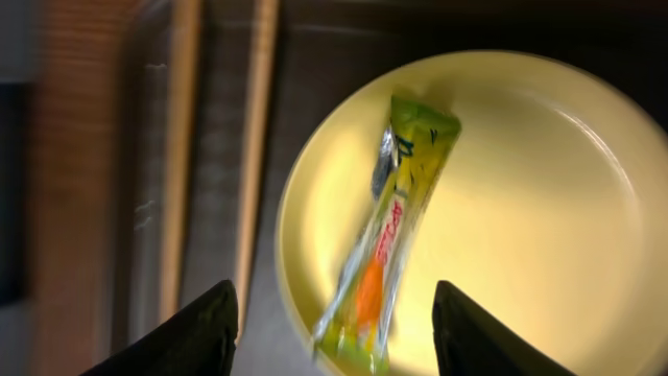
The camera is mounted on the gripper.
The answer for where the wrapper at column 421, row 136 is vertically in the image relative to the yellow plate at column 544, row 234 is up.
To come in line with the gripper, the yellow plate at column 544, row 234 has to travel across the image to the left.
Increasing the gripper's distance from the wrapper at column 421, row 136 requires a lateral move to the left.
